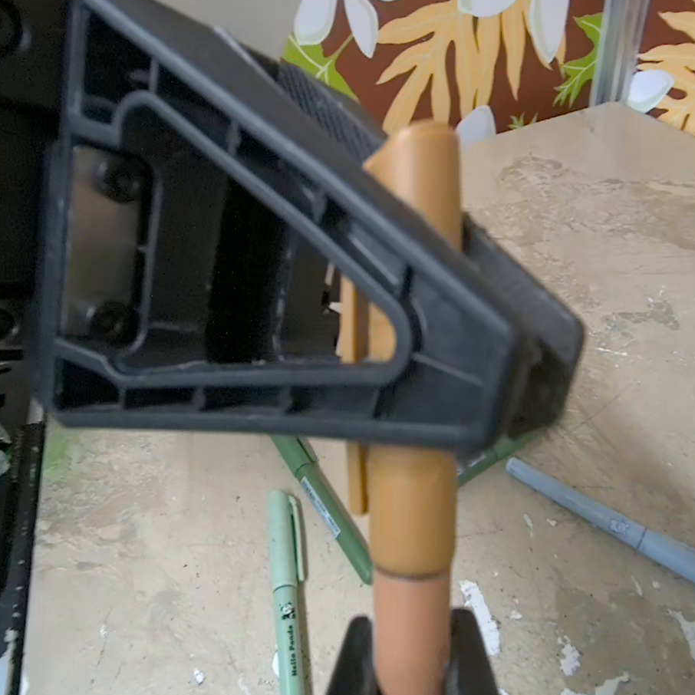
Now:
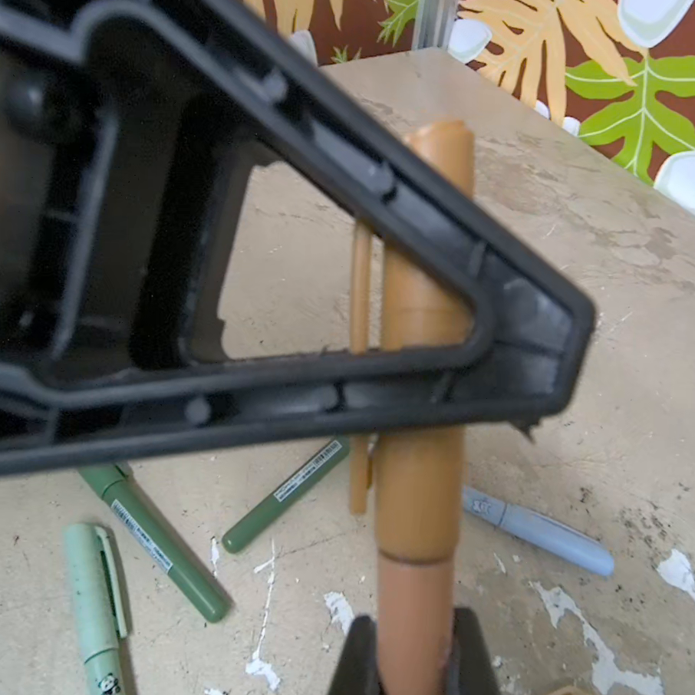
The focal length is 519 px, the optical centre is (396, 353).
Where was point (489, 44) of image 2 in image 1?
[670, 91]
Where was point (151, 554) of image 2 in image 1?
[325, 522]
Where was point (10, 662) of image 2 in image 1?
[226, 583]
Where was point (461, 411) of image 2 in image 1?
moved
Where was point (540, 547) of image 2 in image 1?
[683, 577]
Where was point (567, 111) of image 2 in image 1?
out of view
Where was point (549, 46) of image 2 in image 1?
out of view
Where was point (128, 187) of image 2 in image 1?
moved
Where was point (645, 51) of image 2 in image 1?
out of view
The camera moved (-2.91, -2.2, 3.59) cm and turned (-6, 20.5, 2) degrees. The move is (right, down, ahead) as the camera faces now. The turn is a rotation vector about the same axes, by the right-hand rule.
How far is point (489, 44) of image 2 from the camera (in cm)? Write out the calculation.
In image 1: (670, 91)
Lens distortion: small, but non-square pixels can throw off triangulation
Estimated depth ≈ 67.1 cm
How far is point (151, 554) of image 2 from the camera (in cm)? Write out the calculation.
In image 1: (325, 522)
Lens distortion: small, but non-square pixels can throw off triangulation
Estimated depth ≈ 23.5 cm
